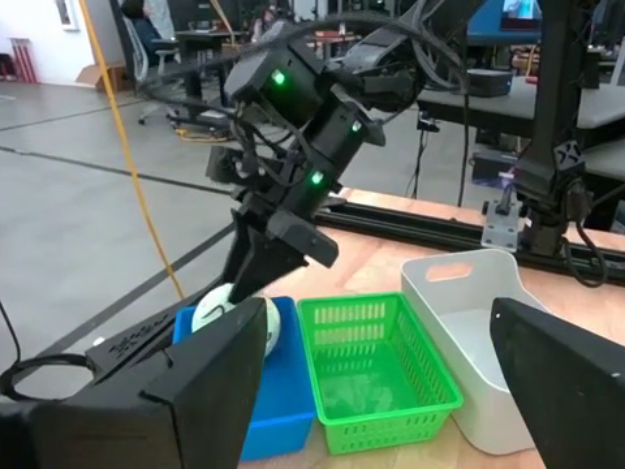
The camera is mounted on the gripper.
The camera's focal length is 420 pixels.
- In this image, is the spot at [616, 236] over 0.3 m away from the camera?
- Yes.
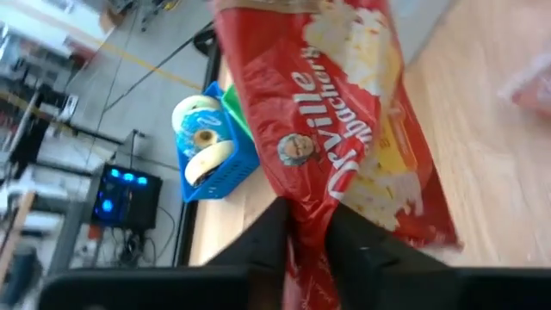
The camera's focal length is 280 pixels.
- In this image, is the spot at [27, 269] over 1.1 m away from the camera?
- Yes.
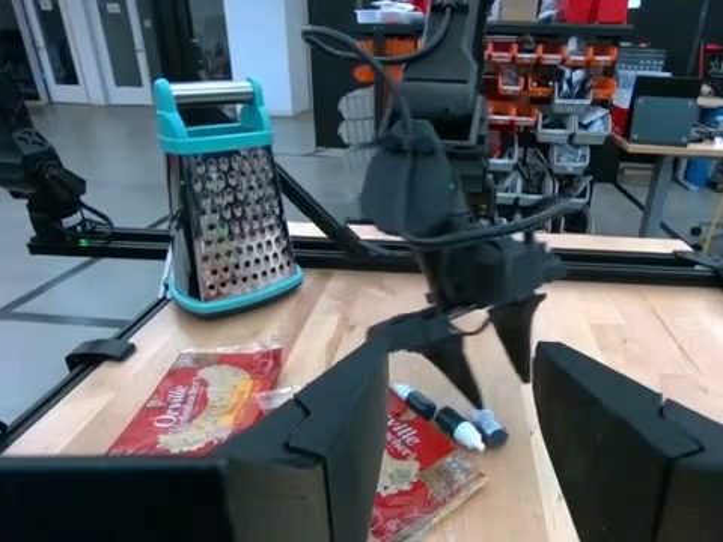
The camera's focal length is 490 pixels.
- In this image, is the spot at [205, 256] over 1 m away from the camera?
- No.
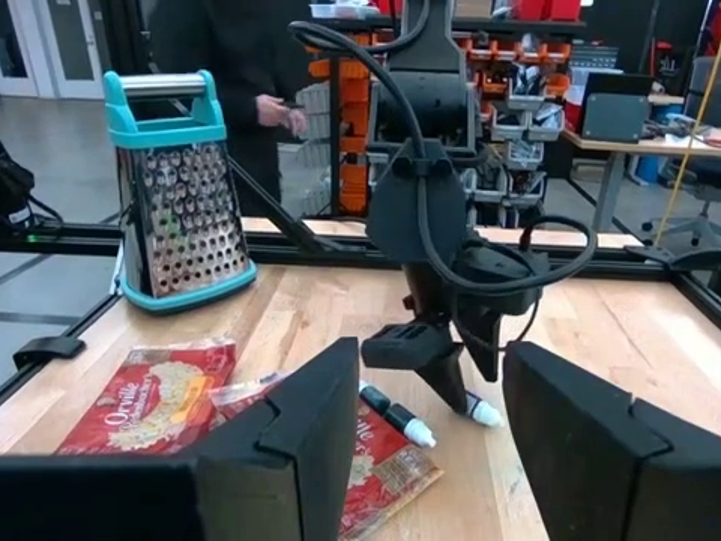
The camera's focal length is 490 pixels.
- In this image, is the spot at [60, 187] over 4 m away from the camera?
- No.
